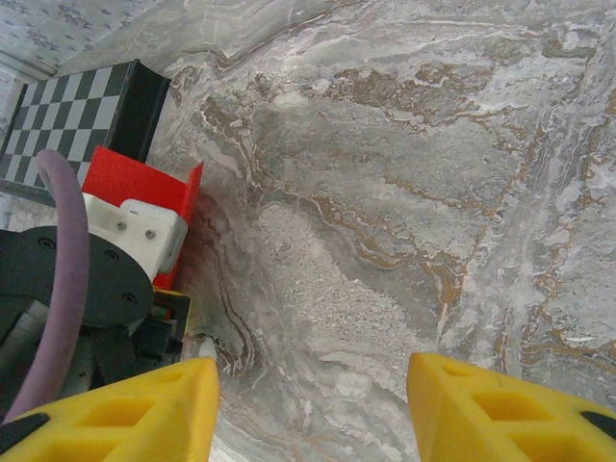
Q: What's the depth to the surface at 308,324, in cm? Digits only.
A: 26.2
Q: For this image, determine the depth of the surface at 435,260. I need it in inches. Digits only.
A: 8.8
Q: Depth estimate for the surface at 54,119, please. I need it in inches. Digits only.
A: 19.9
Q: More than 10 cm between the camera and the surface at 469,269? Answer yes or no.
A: yes
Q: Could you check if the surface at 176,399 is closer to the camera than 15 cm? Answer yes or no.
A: yes
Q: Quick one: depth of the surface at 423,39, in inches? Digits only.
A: 10.2
